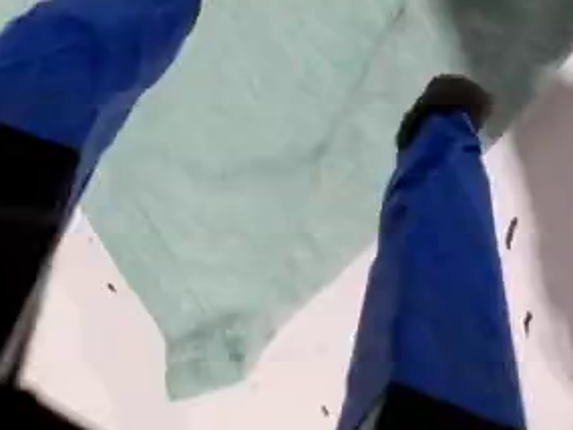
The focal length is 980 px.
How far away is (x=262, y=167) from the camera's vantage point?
0.30 m

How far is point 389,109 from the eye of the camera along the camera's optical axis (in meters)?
0.25

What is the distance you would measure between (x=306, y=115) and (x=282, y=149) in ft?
0.05

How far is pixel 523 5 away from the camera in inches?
8.49

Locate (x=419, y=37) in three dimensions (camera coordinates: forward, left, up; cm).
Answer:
(23.5, -3.2, 4.3)

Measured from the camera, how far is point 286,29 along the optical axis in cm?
26.3

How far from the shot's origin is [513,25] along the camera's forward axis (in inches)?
8.63

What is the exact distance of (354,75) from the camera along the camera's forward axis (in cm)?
25.9

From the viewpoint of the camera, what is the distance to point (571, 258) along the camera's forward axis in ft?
0.82

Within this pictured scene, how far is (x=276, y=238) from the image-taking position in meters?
0.31

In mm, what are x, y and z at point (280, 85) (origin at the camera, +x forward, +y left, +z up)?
(275, 2, 36)

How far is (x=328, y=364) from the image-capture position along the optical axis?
0.32 meters

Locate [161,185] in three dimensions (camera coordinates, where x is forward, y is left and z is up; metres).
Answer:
(0.320, 0.039, 0.009)
